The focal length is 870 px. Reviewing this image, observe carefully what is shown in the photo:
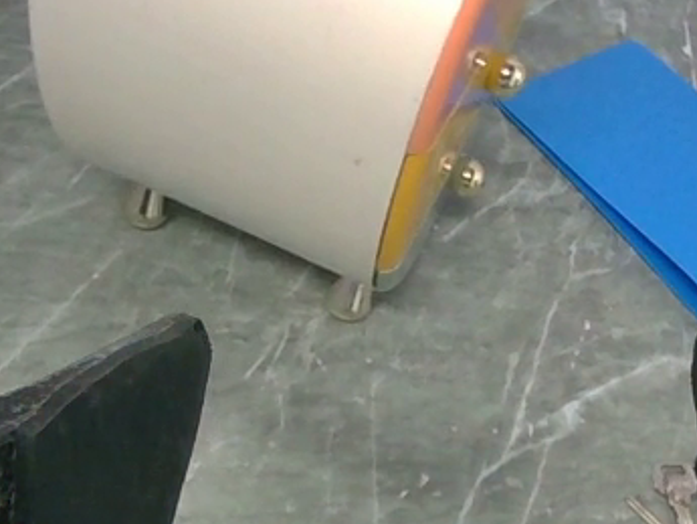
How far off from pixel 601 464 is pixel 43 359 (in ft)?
0.959

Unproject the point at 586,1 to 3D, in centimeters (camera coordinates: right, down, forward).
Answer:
(19.9, -21.8, 70.0)

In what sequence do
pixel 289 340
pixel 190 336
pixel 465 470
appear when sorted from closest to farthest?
pixel 190 336 → pixel 465 470 → pixel 289 340

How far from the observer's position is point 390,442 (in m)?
0.458

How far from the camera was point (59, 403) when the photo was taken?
10.8 cm

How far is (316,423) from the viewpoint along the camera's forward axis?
0.457 meters

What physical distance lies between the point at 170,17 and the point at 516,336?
0.879 feet

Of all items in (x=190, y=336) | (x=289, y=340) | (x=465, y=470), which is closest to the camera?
(x=190, y=336)

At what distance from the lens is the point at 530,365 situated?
0.494m

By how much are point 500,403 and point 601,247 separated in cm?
13.9

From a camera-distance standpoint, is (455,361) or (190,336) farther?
(455,361)

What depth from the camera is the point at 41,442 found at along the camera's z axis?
10.0 centimetres

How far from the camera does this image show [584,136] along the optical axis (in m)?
0.595

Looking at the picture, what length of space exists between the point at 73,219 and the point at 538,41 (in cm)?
36.5

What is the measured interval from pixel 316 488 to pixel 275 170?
164mm

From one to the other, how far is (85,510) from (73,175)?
438mm

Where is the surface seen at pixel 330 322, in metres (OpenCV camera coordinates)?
(-0.008, 0.033, 0.492)

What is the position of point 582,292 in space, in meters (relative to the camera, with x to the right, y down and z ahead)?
(0.147, 0.019, 0.529)

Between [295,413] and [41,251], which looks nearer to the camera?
[295,413]

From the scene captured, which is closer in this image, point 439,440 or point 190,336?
point 190,336

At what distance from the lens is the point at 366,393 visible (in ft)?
1.544

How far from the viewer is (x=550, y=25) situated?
673 millimetres

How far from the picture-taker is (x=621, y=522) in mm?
447
